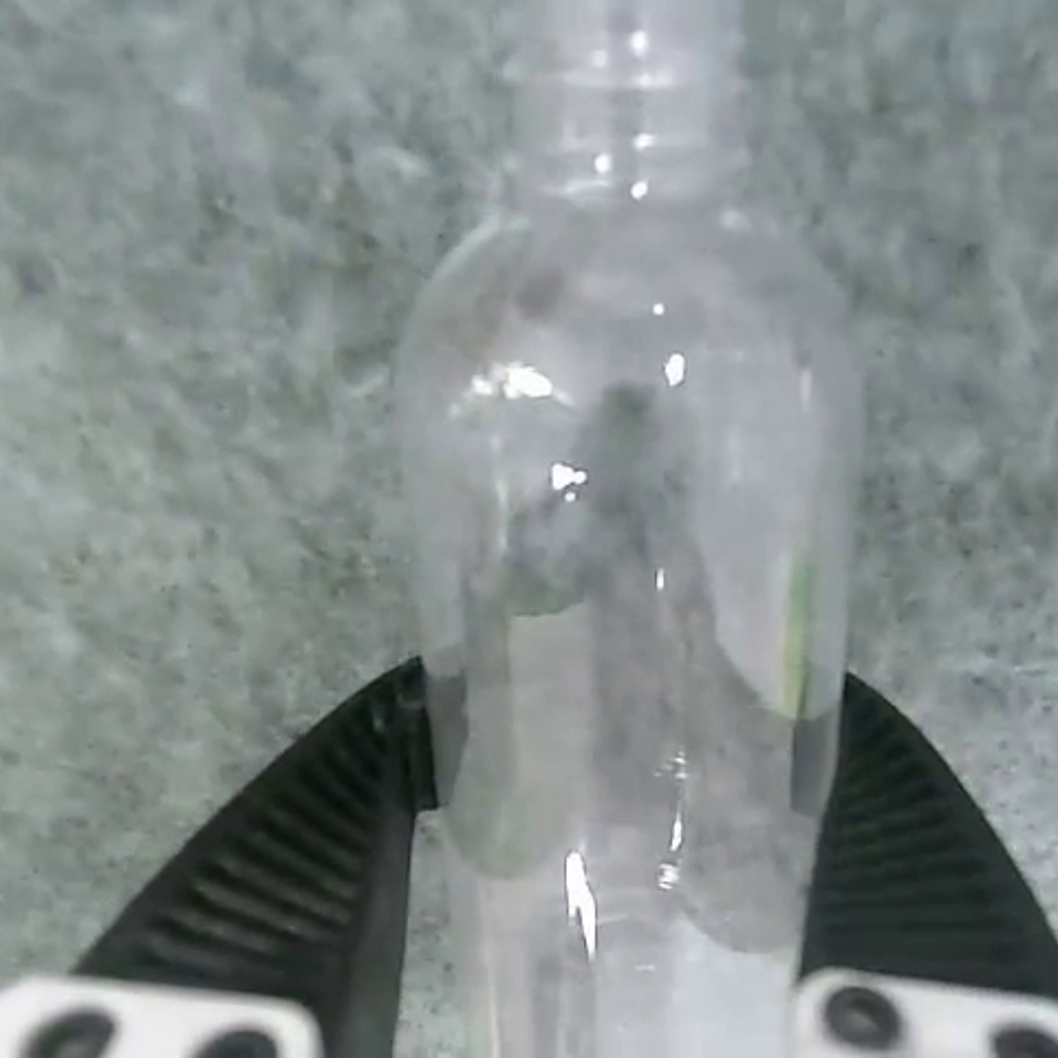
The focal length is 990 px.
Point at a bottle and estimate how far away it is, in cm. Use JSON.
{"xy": [627, 384], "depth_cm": 10.5}
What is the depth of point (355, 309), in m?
0.110
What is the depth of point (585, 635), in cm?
11.6
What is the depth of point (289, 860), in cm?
9.3
